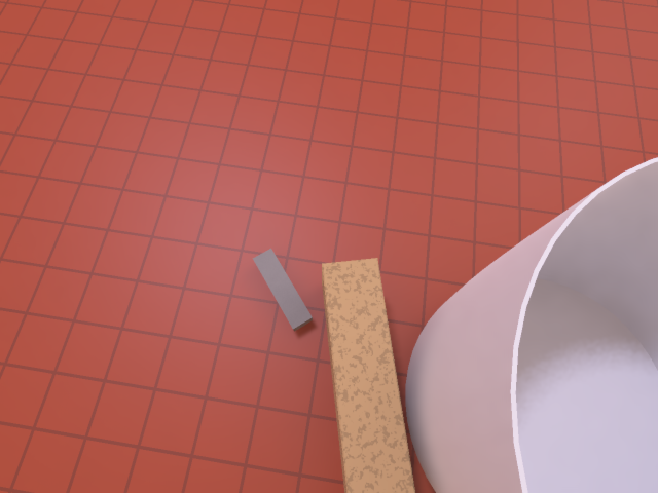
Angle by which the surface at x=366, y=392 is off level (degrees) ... 0
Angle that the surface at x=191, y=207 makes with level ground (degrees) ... 0
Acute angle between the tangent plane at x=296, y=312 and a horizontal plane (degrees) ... 0
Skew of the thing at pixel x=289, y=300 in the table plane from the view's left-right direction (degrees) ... 59
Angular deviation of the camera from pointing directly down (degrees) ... 19
